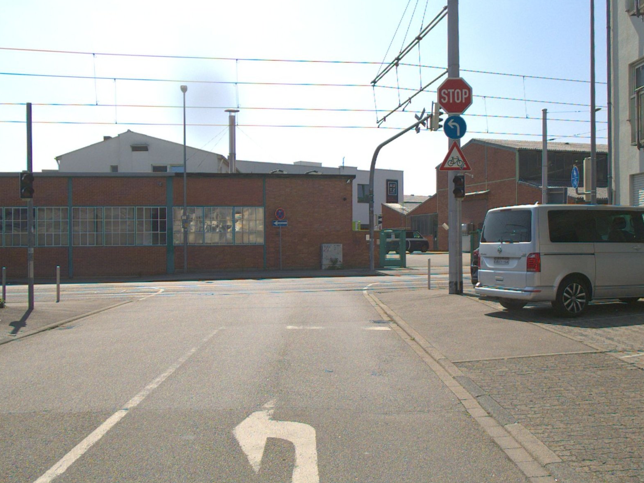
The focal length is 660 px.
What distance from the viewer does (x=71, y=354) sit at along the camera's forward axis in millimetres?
9143

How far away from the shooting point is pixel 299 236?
37.0 meters

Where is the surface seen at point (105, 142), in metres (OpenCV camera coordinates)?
(-16.75, -7.32, 51.63)

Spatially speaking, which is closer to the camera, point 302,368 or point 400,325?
point 302,368

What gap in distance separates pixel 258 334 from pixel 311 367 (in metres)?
3.06

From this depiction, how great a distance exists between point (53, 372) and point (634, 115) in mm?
12749

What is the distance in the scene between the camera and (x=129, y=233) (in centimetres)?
3547

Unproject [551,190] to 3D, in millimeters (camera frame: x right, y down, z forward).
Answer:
(14222, -2995, 41143)

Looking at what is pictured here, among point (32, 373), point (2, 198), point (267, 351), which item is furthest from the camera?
point (2, 198)

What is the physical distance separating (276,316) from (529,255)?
5250mm

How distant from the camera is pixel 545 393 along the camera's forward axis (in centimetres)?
652

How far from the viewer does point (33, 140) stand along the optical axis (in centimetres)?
1499

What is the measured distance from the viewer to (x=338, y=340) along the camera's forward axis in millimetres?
10506

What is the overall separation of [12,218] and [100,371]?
30.2m

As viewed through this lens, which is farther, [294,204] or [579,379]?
[294,204]

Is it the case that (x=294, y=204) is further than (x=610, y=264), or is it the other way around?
(x=294, y=204)

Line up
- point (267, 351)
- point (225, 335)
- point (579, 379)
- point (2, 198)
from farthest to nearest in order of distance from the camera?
point (2, 198), point (225, 335), point (267, 351), point (579, 379)

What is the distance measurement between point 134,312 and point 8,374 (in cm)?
725

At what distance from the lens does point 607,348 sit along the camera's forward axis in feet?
27.7

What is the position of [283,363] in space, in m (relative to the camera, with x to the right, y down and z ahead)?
(-0.48, 1.47, 8.44)

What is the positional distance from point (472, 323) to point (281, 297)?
7.91m

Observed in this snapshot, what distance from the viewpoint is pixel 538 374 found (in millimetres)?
7385

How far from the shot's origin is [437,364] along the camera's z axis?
8.31 m
